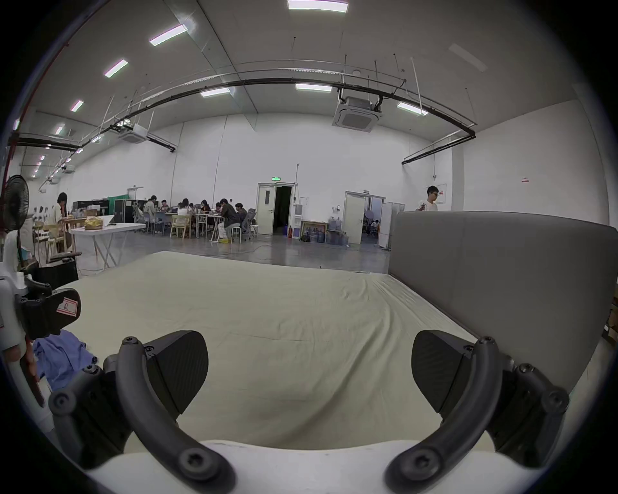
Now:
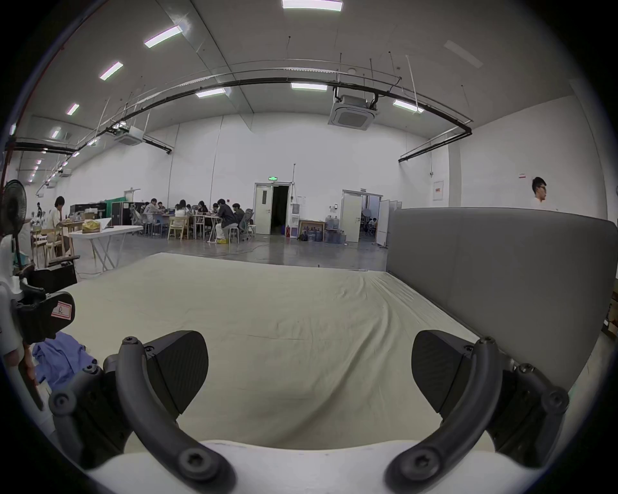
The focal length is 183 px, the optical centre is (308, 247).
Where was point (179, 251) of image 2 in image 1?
[181, 250]
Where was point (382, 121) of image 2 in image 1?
[386, 123]
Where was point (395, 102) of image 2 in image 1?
[399, 105]
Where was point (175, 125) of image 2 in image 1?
[179, 124]
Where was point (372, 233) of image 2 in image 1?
[374, 235]
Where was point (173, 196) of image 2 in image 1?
[176, 194]
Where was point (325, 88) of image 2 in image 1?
[330, 89]
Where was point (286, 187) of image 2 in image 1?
[289, 188]
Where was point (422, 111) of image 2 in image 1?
[426, 114]
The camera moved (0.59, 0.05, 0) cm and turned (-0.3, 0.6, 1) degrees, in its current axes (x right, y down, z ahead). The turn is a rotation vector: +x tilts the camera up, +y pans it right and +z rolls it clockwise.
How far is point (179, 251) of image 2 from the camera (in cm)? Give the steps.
In image 1: (181, 250)
Lens distortion: too large to triangulate
Estimated depth: about 341.7 cm
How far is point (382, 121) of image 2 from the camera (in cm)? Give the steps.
In image 1: (386, 123)
Lens distortion: too large to triangulate
Estimated depth: about 631.7 cm
